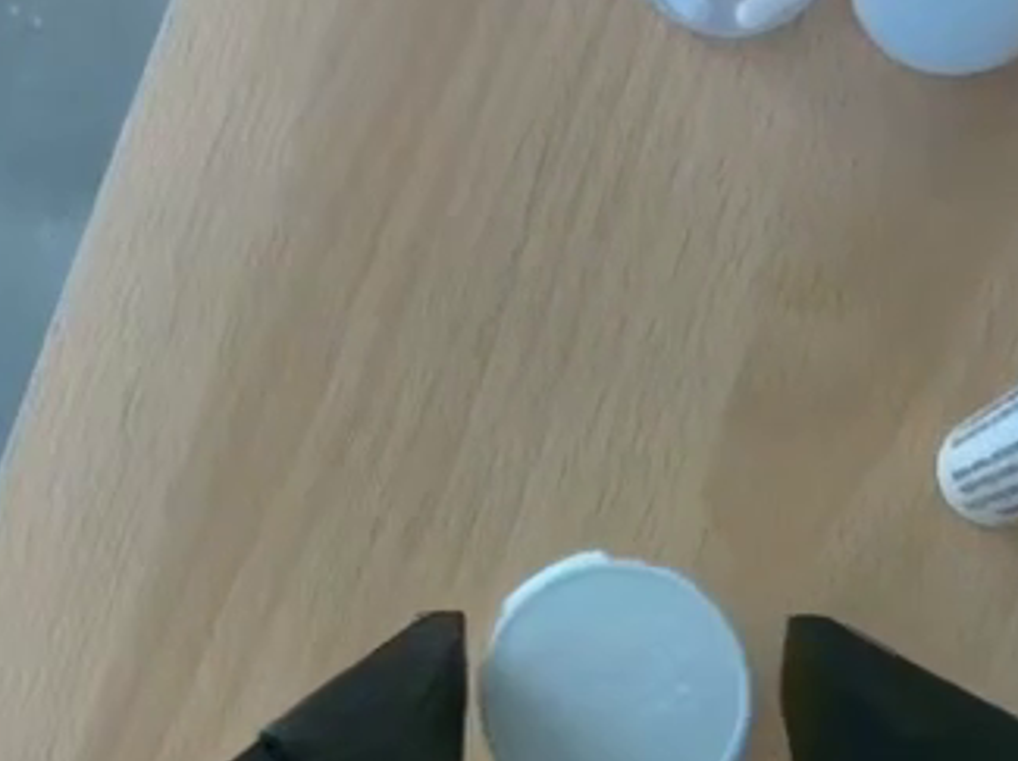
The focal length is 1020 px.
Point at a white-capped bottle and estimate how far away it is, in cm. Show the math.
Position in the image: (612, 693)
Opposite edges: (483, 666), (747, 732)
Apparent size = √((747 - 483)² + (732 - 666)²) = 272 px
True size ≈ 2.6 cm
Depth = focal length × true size / apparent size = 1020 × 2.6 / 272 = 9.8 cm
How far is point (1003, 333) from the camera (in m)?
0.157
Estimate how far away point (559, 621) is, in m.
0.097
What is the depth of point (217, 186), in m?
0.178
